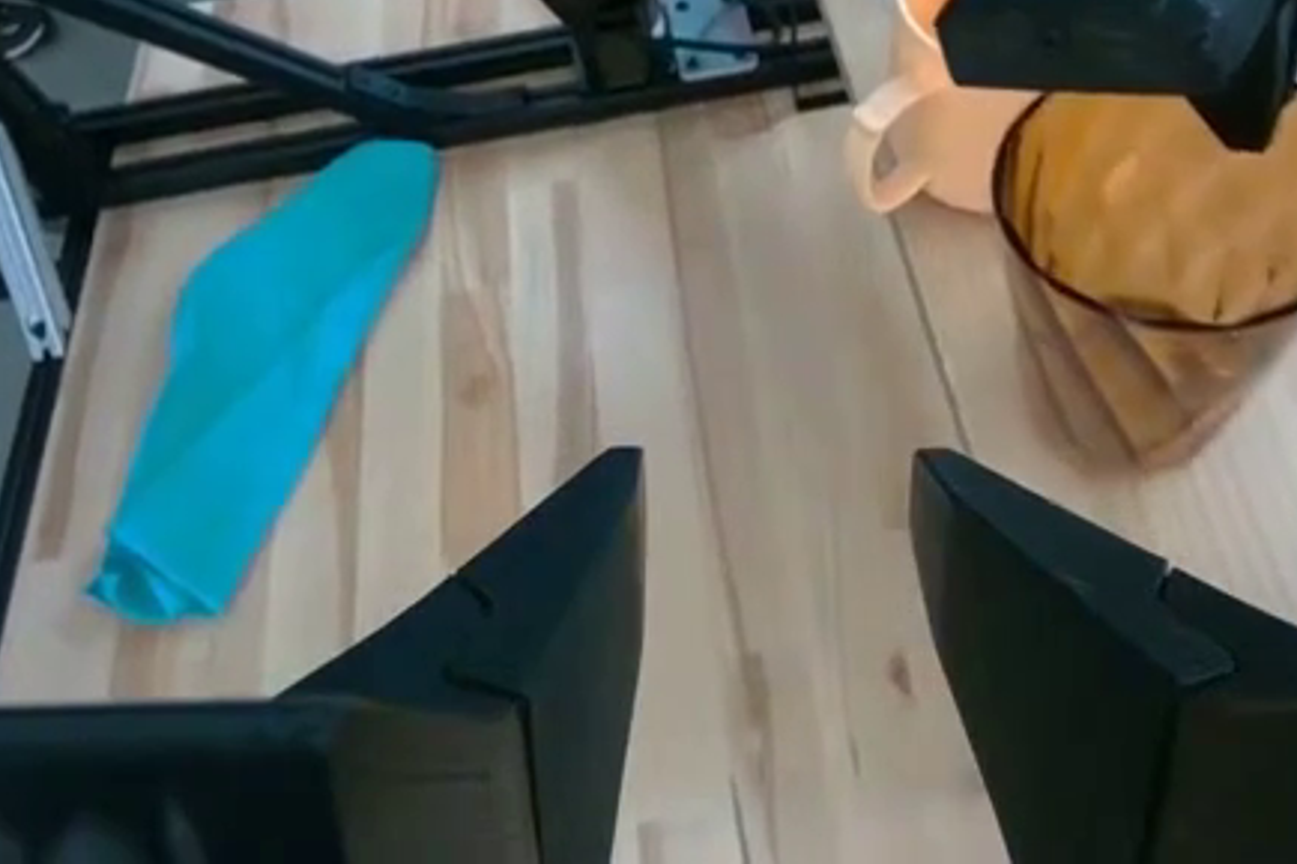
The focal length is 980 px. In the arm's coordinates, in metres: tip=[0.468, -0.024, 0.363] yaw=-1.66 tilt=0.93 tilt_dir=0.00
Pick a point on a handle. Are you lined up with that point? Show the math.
Handle: at (889, 189)
Spot straight below the gripper: (832, 822)
Offset right in the image ≈ 0.035 m
Offset up in the image ≈ 0.197 m
Image right, in the arm's axes = (cos(yaw), sin(yaw)) = (cos(-1.66), sin(-1.66)) = (-0.089, -0.996)
Image up, in the arm's axes = (-sin(yaw), cos(yaw)) = (0.996, -0.089)
Move = offset right × image right + offset up × image up = 0.035 × (-0.089, -0.996) + 0.197 × (0.996, -0.089) = (0.193, -0.052) m
Goal = tip + move = (0.468, -0.024) + (0.193, -0.052) = (0.661, -0.076) m
Length of the move = √(0.193² + (-0.052)²) = 0.200 m
Lined up (within 0.02 m)? 0.200 ≥ 0.02, so no
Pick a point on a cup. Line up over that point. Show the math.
Cup: at (936, 121)
Spot straight below the gripper: (832, 822)
Offset right in the image ≈ 0.051 m
Offset up in the image ≈ 0.203 m
Image right, in the arm's axes = (cos(yaw), sin(yaw)) = (cos(-1.66), sin(-1.66)) = (-0.089, -0.996)
Image up, in the arm's axes = (-sin(yaw), cos(yaw)) = (0.996, -0.089)
Move = offset right × image right + offset up × image up = 0.051 × (-0.089, -0.996) + 0.203 × (0.996, -0.089) = (0.198, -0.069) m
Goal = tip + move = (0.468, -0.024) + (0.198, -0.069) = (0.666, -0.093) m
Length of the move = √(0.198² + (-0.069)²) = 0.210 m
Lined up to begin with (within 0.02 m)? 0.210 ≥ 0.02, so no
